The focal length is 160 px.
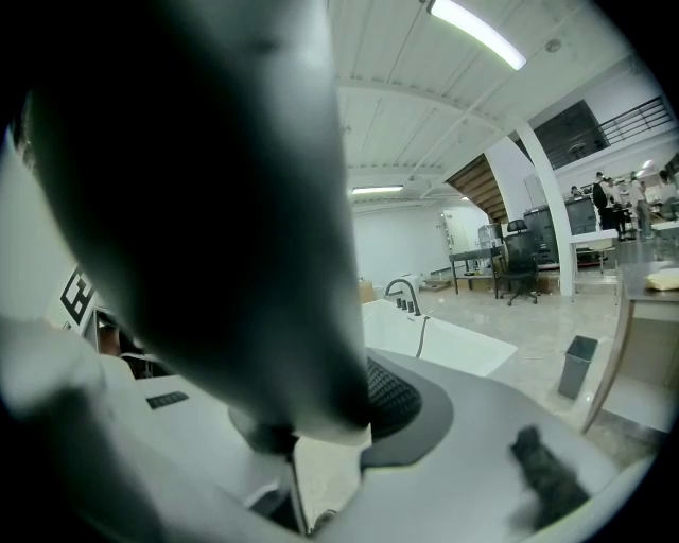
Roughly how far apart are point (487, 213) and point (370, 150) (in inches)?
166.54

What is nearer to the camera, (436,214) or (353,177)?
(353,177)

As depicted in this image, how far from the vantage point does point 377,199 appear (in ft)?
15.456

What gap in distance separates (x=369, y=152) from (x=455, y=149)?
75.42 inches

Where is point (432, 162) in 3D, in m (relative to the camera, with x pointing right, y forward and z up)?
(2.099, 3.020, 2.519)

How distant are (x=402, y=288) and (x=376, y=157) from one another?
3.599 meters

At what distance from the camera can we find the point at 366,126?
1887mm

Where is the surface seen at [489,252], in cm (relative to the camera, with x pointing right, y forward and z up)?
(255.0, 218.4, 31.3)

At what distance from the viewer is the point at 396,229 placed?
485.1 centimetres

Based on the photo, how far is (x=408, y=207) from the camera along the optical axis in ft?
16.242

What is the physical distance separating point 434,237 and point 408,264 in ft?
4.736

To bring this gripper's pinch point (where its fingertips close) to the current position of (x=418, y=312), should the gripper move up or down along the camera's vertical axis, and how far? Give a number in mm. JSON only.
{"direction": "down", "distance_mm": 248}

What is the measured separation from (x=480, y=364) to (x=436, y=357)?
334mm

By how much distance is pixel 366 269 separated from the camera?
466.7 cm

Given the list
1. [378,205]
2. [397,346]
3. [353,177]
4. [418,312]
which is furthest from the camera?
[378,205]

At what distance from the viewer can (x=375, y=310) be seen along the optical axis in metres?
1.817

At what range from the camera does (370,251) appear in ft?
15.432

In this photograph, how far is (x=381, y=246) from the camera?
475.8 cm

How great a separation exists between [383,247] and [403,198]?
1712mm

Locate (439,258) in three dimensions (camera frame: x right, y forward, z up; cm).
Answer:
(337.1, 502.6, 44.0)

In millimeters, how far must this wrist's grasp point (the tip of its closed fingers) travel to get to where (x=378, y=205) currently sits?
4780

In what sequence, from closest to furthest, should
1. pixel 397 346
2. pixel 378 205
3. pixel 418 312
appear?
pixel 418 312 → pixel 397 346 → pixel 378 205

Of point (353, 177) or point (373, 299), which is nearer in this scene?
point (353, 177)

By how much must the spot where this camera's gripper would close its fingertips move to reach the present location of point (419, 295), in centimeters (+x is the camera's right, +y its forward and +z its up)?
(204.0, 383.2, -58.7)

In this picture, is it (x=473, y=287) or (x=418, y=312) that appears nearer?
(x=418, y=312)

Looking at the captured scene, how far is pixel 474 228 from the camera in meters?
5.120
